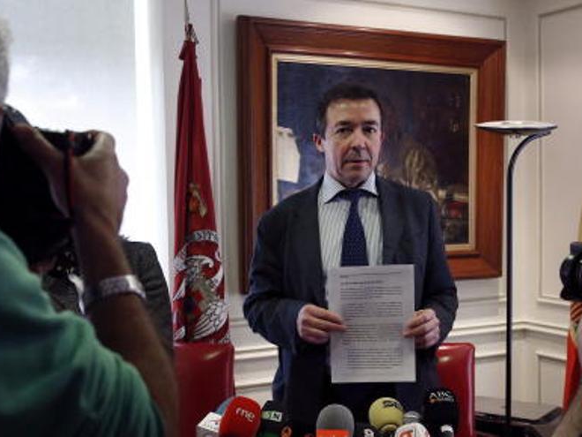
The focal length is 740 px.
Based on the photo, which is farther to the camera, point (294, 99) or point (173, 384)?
point (294, 99)

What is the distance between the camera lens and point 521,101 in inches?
167

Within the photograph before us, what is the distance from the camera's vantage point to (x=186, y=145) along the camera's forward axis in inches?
125

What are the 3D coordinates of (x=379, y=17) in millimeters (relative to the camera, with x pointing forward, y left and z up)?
(3834, -462, 1049)

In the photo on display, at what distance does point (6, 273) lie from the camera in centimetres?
62

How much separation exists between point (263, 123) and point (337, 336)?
5.36 feet

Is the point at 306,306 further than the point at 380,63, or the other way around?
the point at 380,63

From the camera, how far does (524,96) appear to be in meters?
4.24

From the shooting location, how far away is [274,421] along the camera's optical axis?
1651mm

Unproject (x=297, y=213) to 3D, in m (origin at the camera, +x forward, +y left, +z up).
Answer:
(2.37, -0.02, 0.02)

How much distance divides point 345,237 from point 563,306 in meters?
2.25

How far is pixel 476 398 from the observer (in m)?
3.74

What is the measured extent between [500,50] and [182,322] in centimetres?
235

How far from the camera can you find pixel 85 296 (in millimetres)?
777

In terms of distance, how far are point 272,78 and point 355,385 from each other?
1.77m

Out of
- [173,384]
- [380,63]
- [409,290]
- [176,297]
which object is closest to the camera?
[173,384]

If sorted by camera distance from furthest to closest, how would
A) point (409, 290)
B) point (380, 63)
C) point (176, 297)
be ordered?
1. point (380, 63)
2. point (176, 297)
3. point (409, 290)

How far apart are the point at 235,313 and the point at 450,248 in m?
1.26

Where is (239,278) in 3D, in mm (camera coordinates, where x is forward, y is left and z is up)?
(3523, 245, -285)

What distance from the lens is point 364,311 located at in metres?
2.09

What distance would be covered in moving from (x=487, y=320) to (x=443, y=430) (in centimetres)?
262

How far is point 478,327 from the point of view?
13.5 ft

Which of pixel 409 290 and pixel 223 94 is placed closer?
pixel 409 290
